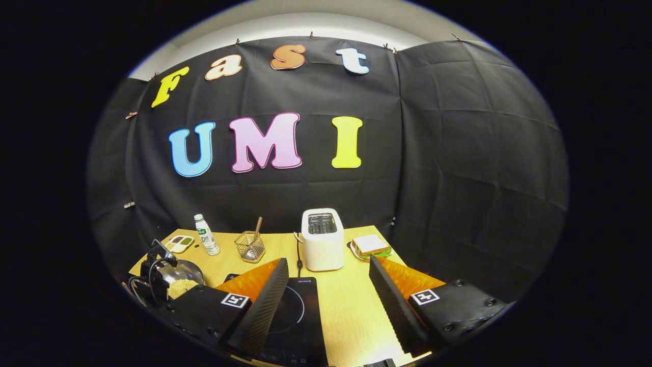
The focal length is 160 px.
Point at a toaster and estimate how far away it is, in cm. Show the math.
Position in the image: (322, 230)
Endpoints: (303, 241), (344, 237)
Size in the image = √((344 − 303)² + (241 − 237)²) = 41 px
True size ≈ 11.6 cm
Distance from the camera = focal length × true size ÷ size in the image = 160 × 11.6 ÷ 41 = 45.3 cm
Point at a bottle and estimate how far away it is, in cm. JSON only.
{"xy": [205, 232], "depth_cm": 49.9}
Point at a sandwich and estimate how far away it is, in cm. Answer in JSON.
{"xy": [368, 245], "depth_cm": 53.0}
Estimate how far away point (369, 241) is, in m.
0.557
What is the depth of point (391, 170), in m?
0.957
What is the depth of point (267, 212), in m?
0.874
